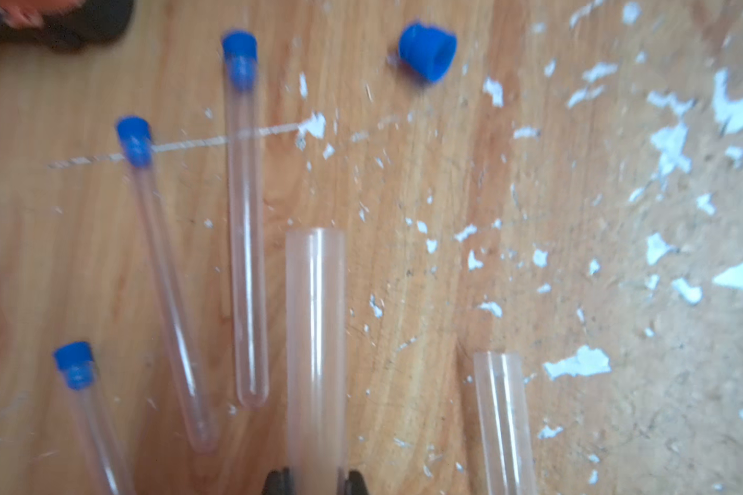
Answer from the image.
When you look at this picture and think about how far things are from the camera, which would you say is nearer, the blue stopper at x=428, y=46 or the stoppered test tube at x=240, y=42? the blue stopper
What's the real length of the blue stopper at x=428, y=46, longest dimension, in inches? 0.9 in
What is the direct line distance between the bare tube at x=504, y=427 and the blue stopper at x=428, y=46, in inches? 5.4 in
